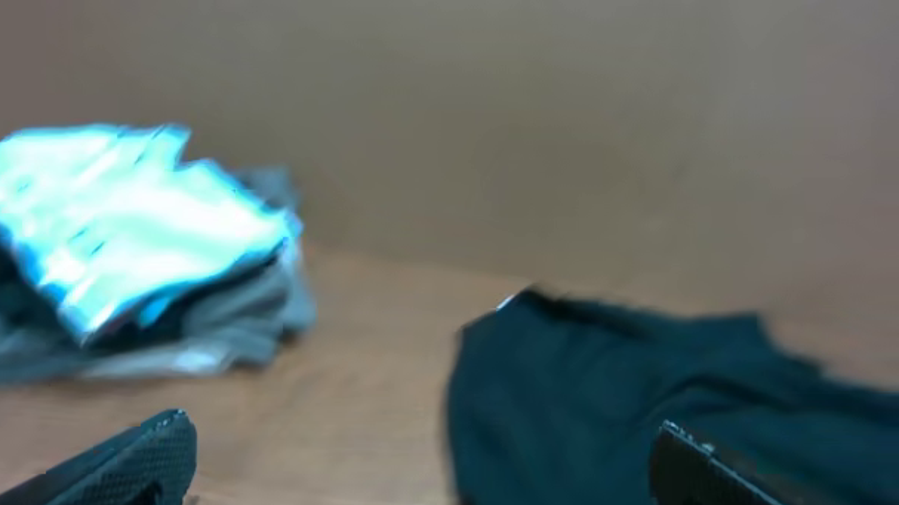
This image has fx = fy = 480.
To grab the dark cloth @ <578, 370>, do I steer left or right?
right
How far does the arm still need to advance before the fingertips are even with the dark cloth @ <578, 370>, in mm? Just the number.
306
